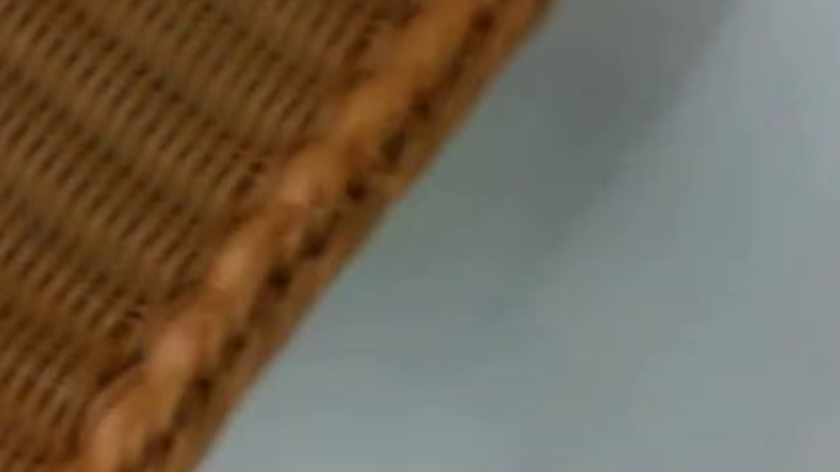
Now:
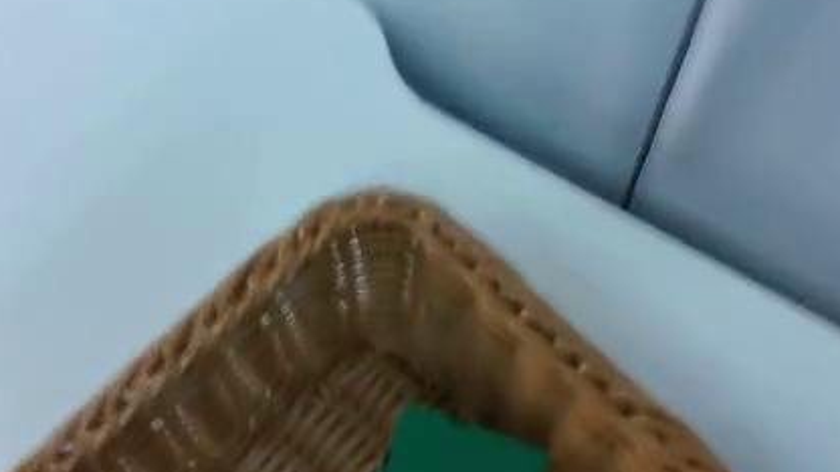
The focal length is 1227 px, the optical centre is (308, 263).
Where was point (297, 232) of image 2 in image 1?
out of view
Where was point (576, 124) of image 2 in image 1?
out of view
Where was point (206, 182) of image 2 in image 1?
out of view
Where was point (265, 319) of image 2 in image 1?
out of view
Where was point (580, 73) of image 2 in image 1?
out of view
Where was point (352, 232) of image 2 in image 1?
out of view
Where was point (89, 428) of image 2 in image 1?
out of view
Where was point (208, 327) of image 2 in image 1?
out of view
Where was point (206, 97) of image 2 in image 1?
out of view
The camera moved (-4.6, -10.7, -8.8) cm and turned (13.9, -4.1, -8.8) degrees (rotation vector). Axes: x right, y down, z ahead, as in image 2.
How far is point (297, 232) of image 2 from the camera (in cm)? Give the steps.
In image 1: out of view, so can't triangulate
Depth ≈ 41.2 cm
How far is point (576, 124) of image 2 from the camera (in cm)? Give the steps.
In image 1: out of view, so can't triangulate
Depth ≈ 50.1 cm
